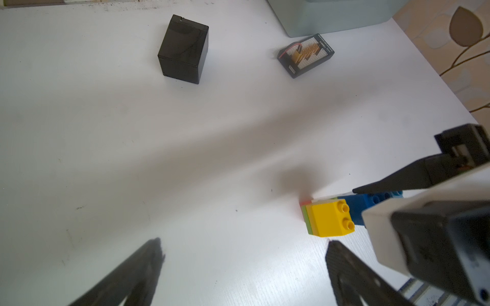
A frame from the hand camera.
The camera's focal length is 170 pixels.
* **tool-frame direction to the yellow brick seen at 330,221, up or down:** down
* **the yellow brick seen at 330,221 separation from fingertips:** 5.9 inches
